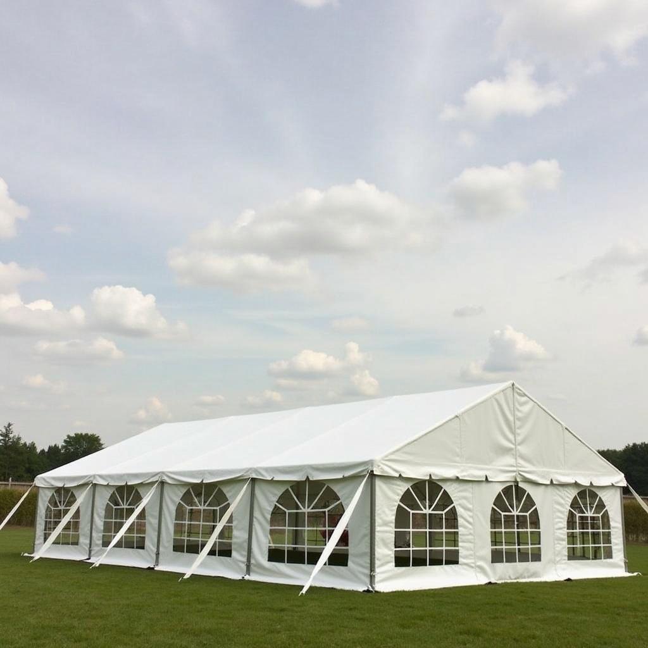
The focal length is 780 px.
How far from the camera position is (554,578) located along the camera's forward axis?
49.5 feet

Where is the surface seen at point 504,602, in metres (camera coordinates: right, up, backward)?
(2.60, -4.02, -11.27)

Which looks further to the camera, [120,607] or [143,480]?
[143,480]

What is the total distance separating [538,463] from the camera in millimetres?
15477

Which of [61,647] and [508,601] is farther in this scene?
[508,601]

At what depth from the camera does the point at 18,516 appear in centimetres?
3638

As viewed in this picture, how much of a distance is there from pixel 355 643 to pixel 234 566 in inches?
254

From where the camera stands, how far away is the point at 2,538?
28031mm

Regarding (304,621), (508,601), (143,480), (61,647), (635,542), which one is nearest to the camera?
(61,647)

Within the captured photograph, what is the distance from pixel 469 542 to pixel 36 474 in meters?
72.1

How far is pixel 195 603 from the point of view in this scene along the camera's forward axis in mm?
10906

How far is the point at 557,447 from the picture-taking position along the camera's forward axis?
16062mm

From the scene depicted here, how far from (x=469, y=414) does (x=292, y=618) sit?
618 centimetres

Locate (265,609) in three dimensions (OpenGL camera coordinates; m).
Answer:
(-0.78, -3.80, -10.38)

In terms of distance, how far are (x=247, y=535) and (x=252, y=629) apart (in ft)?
17.6

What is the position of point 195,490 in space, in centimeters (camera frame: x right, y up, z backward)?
(-266, -346, -1620)

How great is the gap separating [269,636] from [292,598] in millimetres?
2938

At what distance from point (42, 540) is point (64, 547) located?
60.9 inches

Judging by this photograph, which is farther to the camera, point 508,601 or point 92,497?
point 92,497

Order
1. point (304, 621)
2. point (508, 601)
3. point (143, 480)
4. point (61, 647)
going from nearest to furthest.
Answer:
point (61, 647), point (304, 621), point (508, 601), point (143, 480)

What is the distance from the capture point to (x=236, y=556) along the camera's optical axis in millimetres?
14305

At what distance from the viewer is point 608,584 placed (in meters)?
14.5

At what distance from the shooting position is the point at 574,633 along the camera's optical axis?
902cm
